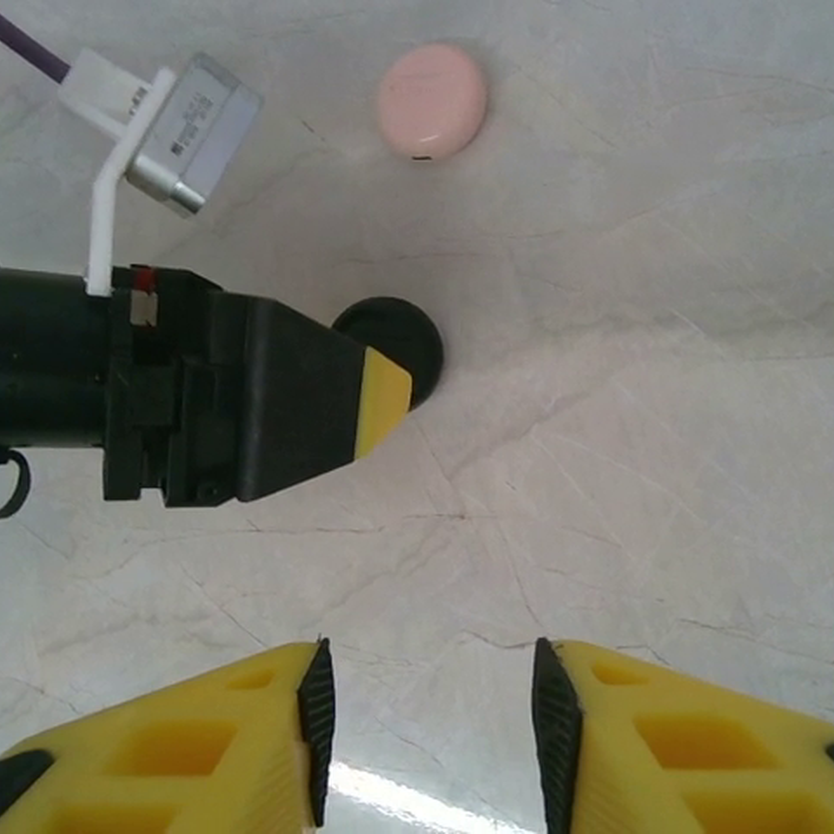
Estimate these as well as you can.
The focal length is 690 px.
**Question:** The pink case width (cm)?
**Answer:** 4.9

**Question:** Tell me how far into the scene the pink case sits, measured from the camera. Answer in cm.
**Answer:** 28.5

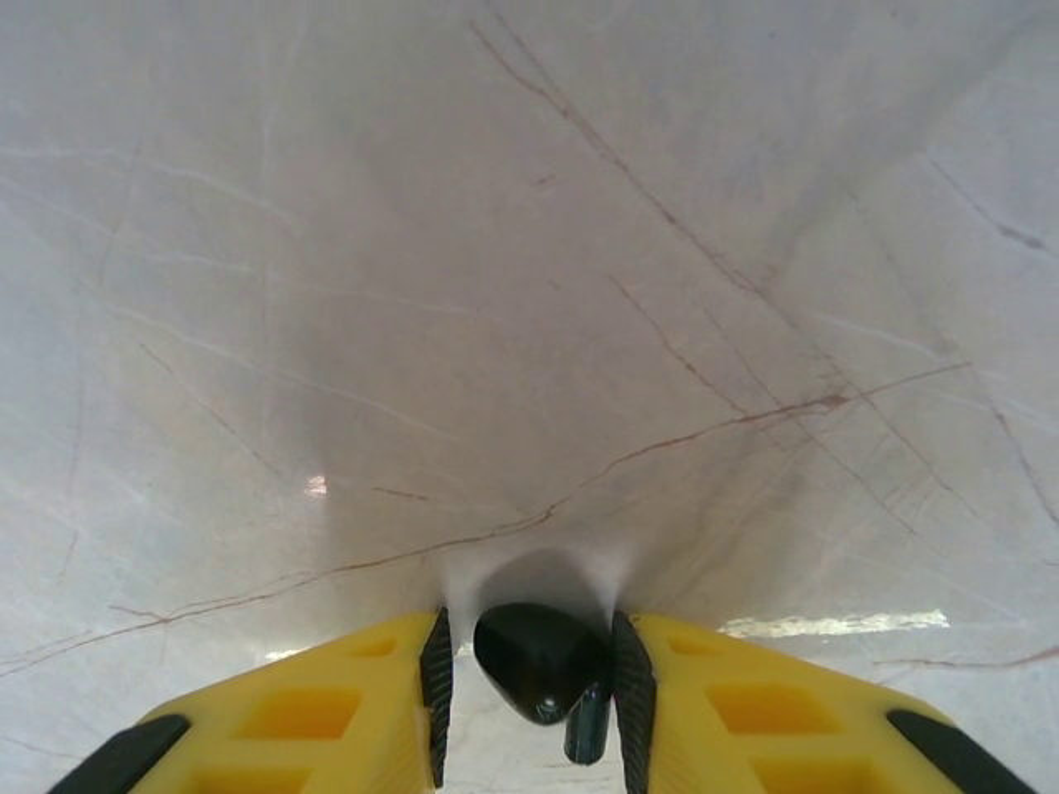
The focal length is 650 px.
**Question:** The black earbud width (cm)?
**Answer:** 1.5

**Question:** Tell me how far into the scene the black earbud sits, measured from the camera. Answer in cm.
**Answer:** 8.5

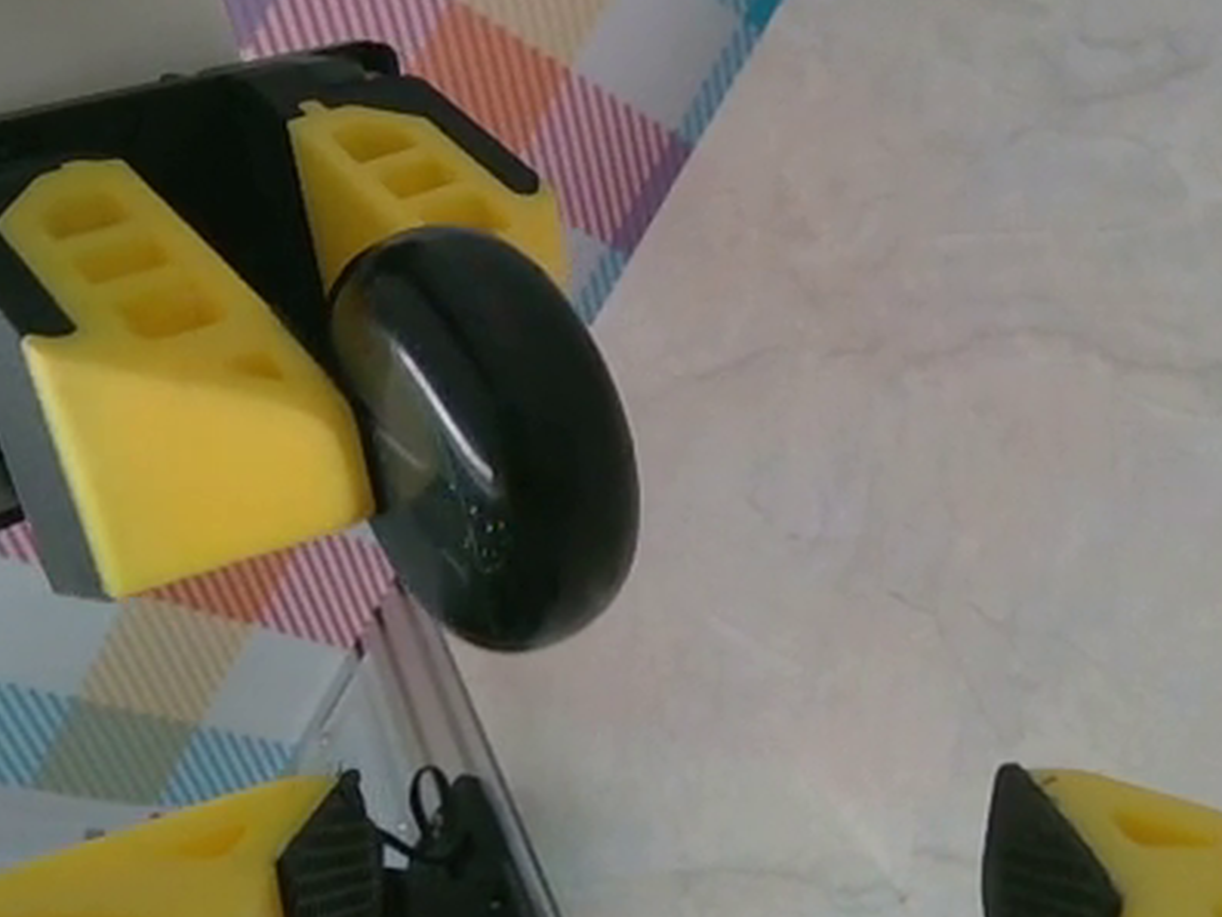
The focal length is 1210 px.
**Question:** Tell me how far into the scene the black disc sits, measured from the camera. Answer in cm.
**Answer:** 11.7

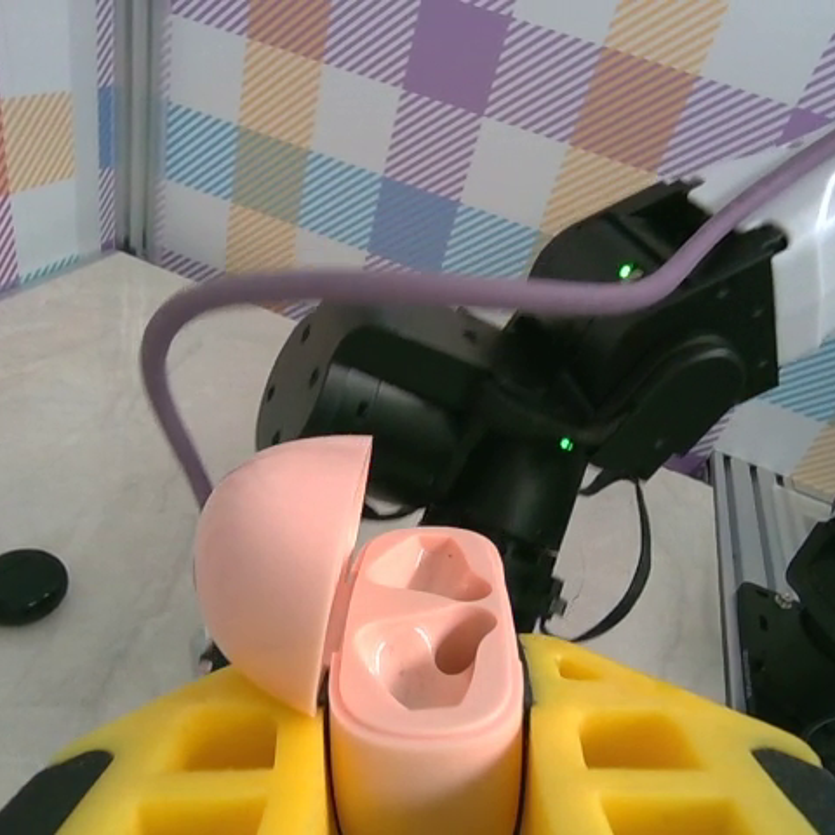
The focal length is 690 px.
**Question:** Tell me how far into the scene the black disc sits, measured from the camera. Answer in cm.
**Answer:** 38.8

